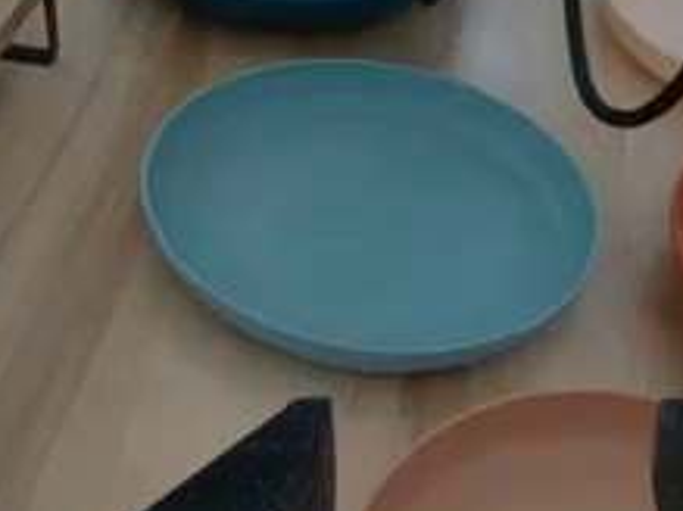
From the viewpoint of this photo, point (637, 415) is 34.7cm away.
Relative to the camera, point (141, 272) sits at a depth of 38.1cm.
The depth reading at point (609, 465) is 33.8cm.
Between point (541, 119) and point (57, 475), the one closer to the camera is point (57, 475).
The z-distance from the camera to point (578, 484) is 33.0cm.
